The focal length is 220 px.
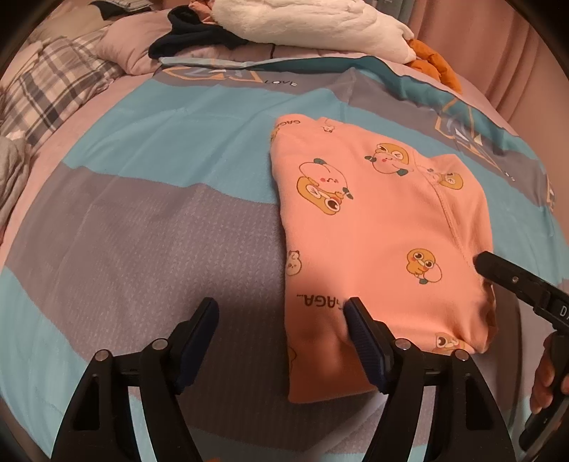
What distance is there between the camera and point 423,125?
26.2cm

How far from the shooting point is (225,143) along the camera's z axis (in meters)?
0.180

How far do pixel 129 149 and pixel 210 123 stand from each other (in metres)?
0.093

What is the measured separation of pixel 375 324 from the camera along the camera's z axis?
0.082 m

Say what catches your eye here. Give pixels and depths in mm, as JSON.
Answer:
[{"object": "striped blue-grey bedspread", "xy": [149, 227], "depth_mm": 128}, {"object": "folded pink cartoon-print garment", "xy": [377, 227], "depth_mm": 130}]

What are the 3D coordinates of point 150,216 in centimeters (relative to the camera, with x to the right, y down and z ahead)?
(-9.3, -1.7, 13.3)

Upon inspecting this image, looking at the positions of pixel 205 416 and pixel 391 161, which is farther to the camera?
pixel 391 161

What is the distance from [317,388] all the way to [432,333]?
0.075 m

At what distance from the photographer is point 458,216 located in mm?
127

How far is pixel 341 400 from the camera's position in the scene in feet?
0.284

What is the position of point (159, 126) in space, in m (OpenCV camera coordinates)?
(-0.140, -0.130, 0.195)

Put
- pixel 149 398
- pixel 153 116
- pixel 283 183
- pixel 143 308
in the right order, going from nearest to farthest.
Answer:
pixel 149 398, pixel 143 308, pixel 283 183, pixel 153 116

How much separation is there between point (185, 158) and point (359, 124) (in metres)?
0.196

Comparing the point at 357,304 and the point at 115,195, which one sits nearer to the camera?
the point at 357,304

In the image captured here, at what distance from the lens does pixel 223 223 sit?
0.135 m

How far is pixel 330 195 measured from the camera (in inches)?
5.21

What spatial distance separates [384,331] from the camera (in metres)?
0.078

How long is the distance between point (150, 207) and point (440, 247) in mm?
208
